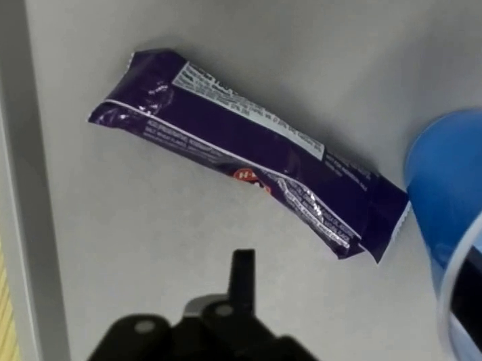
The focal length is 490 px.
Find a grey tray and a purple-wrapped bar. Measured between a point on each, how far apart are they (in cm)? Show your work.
Grey tray: at (362, 57), depth ~ 22.1 cm
Purple-wrapped bar: at (169, 103), depth ~ 19.9 cm
Gap in the image plane ~ 8.6 cm
Depth gap = 22.1 - 19.9 = 2.2 cm
Straight-line distance = sqrt(gap in the image plane**2 + depth gap**2) = sqrt(8.6**2 + 2.2**2) = 8.9 cm
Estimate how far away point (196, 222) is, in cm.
25.1
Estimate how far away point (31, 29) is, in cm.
21.7
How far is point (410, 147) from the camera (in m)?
0.236
